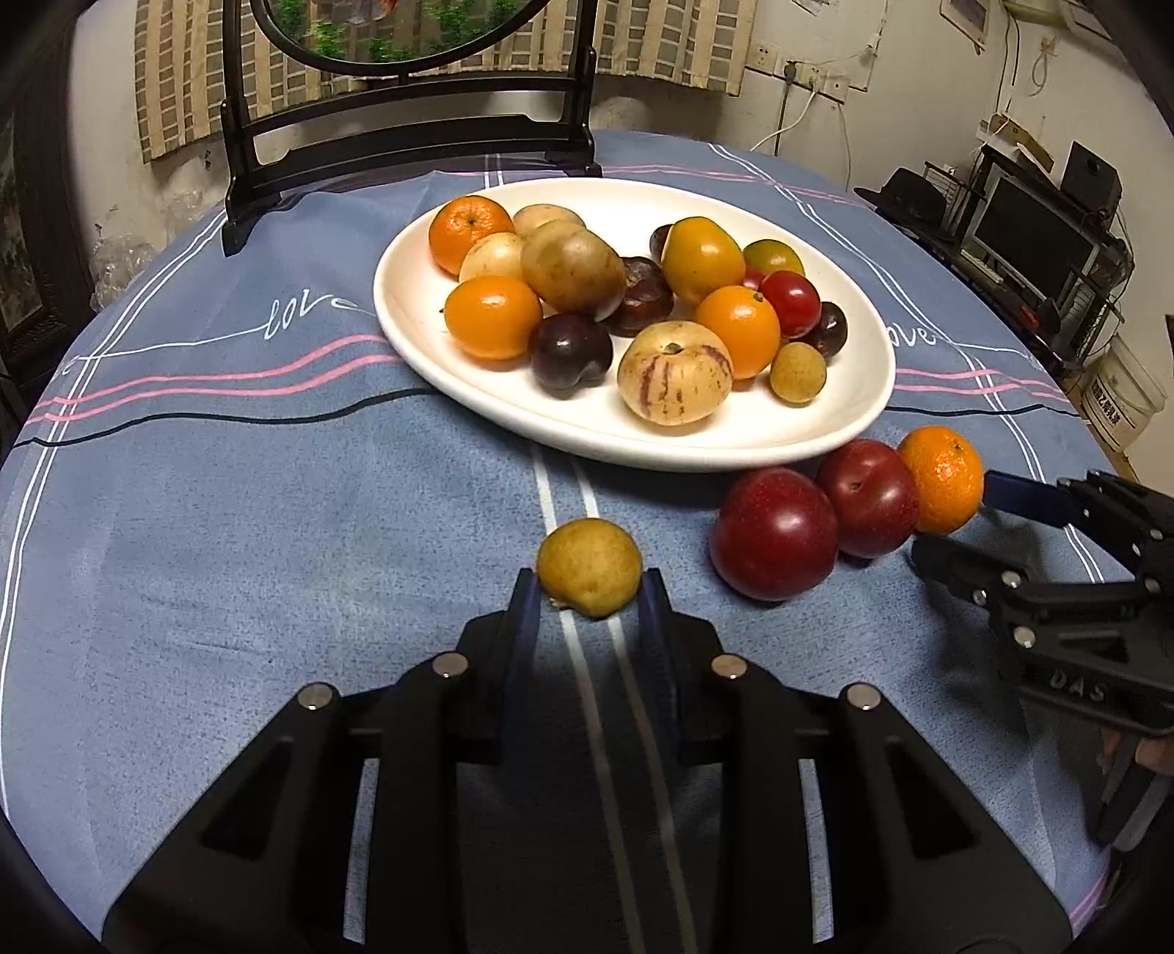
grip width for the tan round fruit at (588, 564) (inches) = 1
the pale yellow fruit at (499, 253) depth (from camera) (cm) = 17
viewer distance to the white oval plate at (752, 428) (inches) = 7
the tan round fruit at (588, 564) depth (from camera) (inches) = 4
